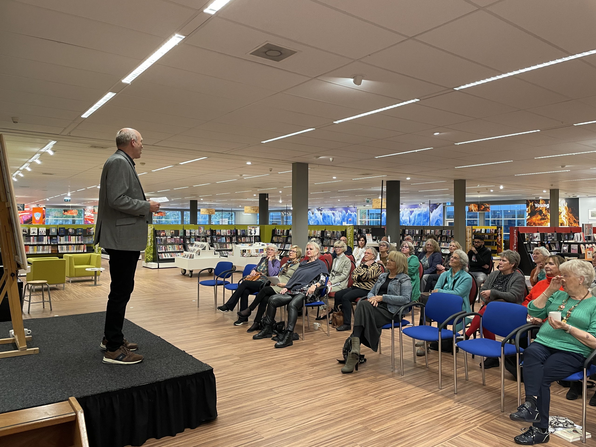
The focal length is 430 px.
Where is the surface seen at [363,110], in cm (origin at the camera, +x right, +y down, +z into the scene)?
(96, -165, 625)

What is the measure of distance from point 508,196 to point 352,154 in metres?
18.1

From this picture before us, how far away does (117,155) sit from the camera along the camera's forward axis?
299 centimetres

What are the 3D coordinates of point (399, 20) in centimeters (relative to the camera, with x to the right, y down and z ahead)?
(83, -165, 348)

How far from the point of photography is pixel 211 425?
3.38 meters

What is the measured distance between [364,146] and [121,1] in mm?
6331

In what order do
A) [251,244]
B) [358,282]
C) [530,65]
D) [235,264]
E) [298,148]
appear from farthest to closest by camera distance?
1. [251,244]
2. [235,264]
3. [298,148]
4. [358,282]
5. [530,65]

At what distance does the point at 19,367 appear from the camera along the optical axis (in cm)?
318

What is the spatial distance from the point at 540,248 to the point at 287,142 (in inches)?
194

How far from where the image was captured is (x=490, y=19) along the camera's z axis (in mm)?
3438

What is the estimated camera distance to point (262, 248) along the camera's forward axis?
1373cm

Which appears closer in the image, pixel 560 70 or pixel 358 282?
pixel 560 70

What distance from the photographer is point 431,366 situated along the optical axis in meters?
4.92

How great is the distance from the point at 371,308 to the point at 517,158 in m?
7.77

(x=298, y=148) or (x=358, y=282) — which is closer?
(x=358, y=282)

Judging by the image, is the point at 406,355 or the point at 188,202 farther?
the point at 188,202

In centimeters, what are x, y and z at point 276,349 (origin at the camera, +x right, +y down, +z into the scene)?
(-27, 164, 555)

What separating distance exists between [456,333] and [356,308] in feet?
3.51

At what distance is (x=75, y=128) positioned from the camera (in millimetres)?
7430

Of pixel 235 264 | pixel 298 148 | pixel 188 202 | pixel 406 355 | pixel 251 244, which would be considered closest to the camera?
pixel 406 355

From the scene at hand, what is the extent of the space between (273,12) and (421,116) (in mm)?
3792

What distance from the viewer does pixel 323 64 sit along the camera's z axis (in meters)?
4.48

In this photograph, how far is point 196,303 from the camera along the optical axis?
29.1ft
